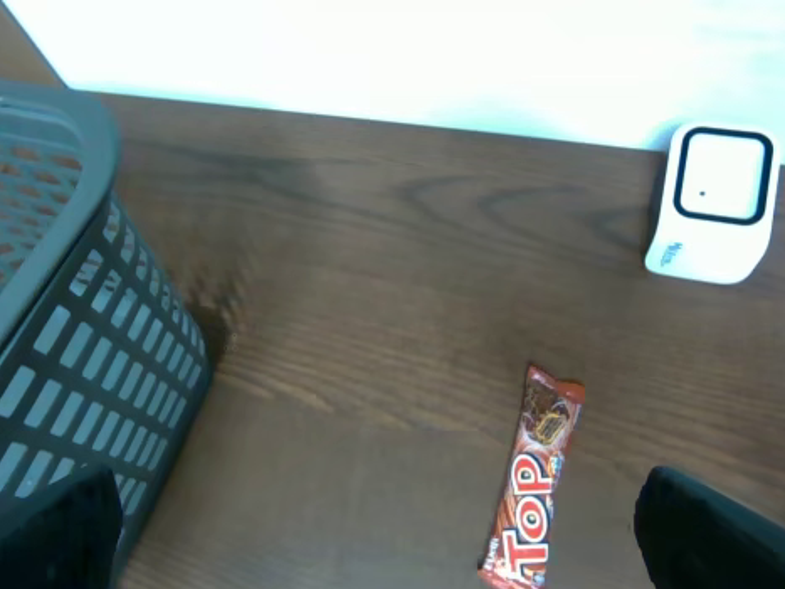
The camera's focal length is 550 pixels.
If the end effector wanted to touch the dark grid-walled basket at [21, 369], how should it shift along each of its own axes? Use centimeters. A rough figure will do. left: 18 cm, down: 8 cm and forward: 16 cm
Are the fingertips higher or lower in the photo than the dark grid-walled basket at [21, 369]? lower
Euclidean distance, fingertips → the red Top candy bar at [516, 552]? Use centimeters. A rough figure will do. 37 cm
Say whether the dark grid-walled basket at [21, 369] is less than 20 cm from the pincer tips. no
